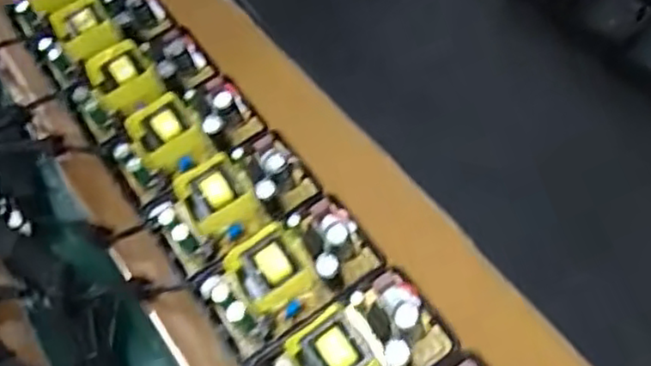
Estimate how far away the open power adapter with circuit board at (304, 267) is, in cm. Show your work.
Endpoints: (218, 322), (358, 224)
True span ≈ 6.8 cm
Span in the image = sqrt((358 - 218)^2 + (322 - 224)^2) = 171 px
Focal length ≈ 670 px
Distance from the camera = focal length * true span / span in the image = 670 * 6.8 / 171 = 26.6 cm
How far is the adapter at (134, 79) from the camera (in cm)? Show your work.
Endpoints: (96, 100), (162, 60)
True span ≈ 3.7 cm
Span in the image = sqrt((162 - 96)^2 + (100 - 60)^2) = 77 px
Distance from the camera = focal length * true span / span in the image = 670 * 3.7 / 77 = 32.2 cm
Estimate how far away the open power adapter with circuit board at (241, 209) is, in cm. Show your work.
Endpoints: (164, 238), (298, 156)
True span ≈ 6.6 cm
Span in the image = sqrt((298 - 164)^2 + (238 - 156)^2) = 157 px
Distance from the camera = focal length * true span / span in the image = 670 * 6.6 / 157 = 28.2 cm
